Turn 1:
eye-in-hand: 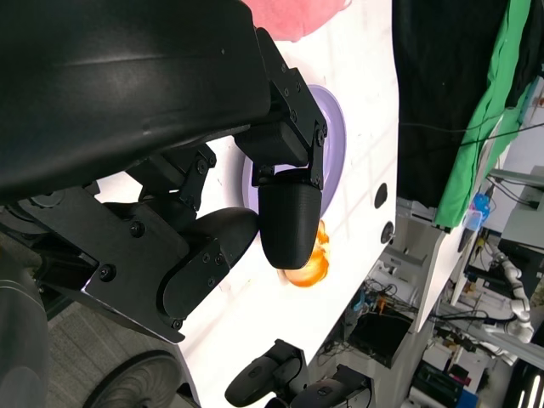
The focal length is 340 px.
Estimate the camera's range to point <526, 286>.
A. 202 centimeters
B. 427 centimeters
A
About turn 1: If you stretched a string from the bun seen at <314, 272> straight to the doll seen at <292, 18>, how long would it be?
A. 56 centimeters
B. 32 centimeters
B
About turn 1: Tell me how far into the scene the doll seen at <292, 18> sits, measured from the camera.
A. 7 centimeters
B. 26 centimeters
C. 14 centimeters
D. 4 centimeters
B
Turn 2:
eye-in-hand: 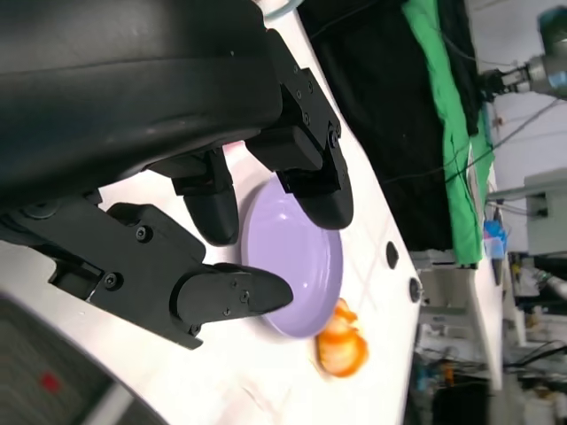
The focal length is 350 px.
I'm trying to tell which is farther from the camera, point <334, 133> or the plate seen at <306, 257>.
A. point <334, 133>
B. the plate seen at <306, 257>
B
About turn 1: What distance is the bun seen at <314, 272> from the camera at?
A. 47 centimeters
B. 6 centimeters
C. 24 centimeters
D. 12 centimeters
A
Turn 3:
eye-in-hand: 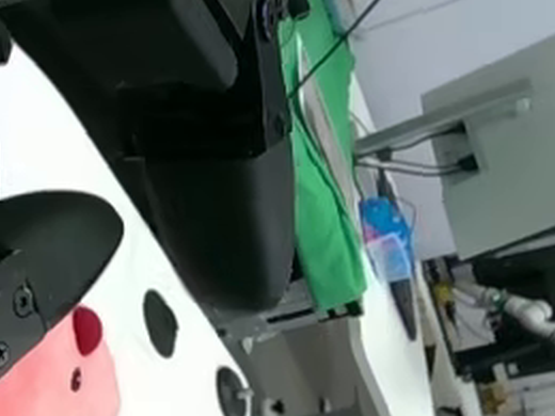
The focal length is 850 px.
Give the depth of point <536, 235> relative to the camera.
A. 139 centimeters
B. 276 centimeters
A
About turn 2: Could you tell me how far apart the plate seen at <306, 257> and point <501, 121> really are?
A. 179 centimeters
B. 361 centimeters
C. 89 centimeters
A
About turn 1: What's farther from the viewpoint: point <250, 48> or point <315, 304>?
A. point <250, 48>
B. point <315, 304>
B
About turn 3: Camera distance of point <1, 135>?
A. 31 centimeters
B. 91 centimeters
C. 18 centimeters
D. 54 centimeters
D
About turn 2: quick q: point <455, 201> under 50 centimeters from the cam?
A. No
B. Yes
A
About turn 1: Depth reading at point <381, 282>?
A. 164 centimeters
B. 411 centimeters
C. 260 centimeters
C
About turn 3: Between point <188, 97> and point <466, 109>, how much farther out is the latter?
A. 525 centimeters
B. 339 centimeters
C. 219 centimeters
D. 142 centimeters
D
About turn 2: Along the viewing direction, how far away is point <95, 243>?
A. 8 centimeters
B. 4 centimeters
A
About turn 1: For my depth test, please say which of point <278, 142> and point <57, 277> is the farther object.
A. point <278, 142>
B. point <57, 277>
A
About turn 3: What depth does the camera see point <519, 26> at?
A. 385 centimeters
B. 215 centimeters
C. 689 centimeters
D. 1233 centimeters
B
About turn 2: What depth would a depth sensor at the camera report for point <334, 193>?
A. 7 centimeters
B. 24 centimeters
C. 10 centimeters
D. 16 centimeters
D
